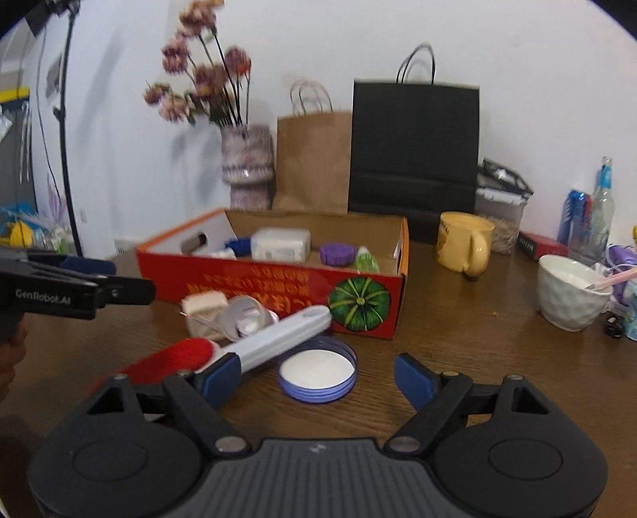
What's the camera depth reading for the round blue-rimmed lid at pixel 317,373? 0.232 metres
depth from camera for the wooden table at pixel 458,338 0.285 metres
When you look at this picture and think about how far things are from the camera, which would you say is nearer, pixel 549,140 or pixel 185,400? pixel 185,400
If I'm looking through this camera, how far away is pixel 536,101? 0.423 metres
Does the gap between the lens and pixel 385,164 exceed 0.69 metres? no
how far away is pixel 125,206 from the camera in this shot 1.073 metres
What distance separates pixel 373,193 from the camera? 0.569 metres
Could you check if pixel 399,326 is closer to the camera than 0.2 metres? no
